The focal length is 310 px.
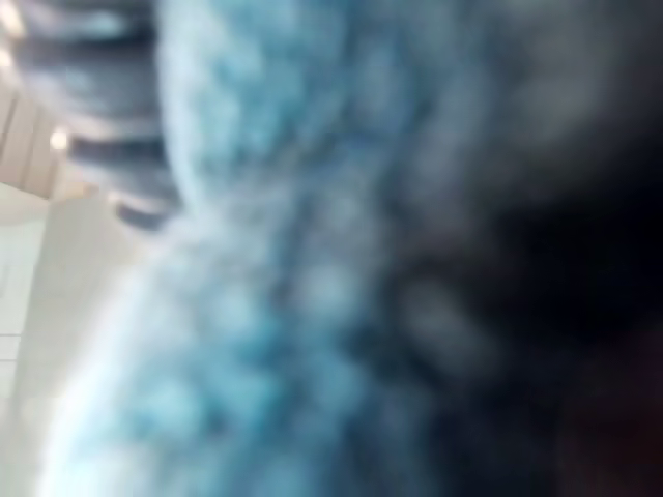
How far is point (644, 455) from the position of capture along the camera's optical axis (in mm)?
63

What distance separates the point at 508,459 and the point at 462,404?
1.20 inches

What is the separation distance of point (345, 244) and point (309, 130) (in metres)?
0.021

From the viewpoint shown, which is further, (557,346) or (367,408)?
(557,346)

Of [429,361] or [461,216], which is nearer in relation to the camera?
[461,216]

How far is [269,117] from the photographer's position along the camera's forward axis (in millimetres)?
52

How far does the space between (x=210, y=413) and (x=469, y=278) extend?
0.067 meters

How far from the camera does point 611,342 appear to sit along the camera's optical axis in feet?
0.233

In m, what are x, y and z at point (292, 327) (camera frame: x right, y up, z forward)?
(-0.004, -0.009, 0.043)

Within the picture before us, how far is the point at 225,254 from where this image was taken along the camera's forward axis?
0.049 m

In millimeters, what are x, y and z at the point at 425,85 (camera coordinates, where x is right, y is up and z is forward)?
(16, 26, 47)

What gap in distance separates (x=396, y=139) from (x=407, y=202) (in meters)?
0.010

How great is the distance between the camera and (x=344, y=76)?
0.161 ft

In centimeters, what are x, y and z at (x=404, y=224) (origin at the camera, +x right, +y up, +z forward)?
(1.2, 0.5, 4.4)

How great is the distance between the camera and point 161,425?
42 mm

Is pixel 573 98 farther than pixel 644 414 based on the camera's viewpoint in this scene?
No

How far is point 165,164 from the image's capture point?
0.061 metres

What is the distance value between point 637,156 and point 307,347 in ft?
0.207

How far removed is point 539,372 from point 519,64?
2.60 inches

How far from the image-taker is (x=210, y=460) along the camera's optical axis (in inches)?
1.50

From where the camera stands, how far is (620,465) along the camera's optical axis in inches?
2.55
